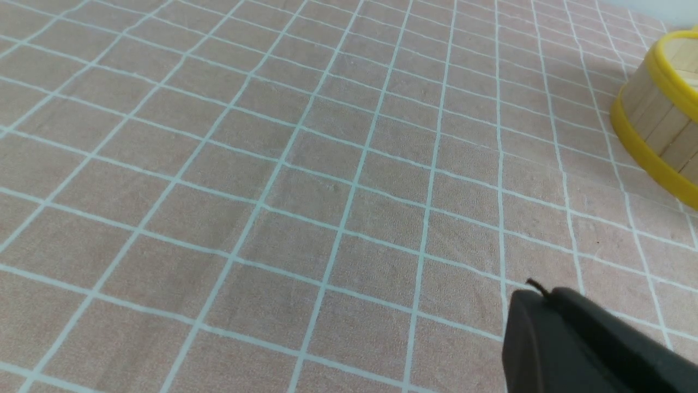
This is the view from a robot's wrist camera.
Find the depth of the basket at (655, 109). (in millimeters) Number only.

383

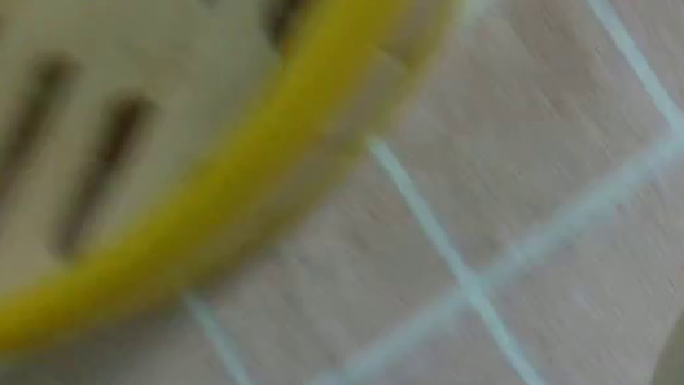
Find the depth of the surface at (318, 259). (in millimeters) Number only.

212

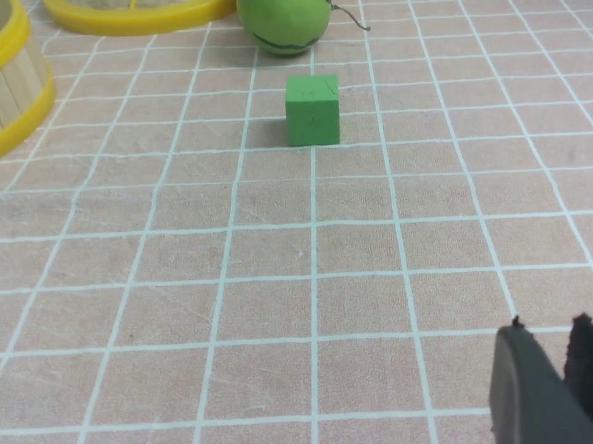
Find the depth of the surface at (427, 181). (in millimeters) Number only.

345

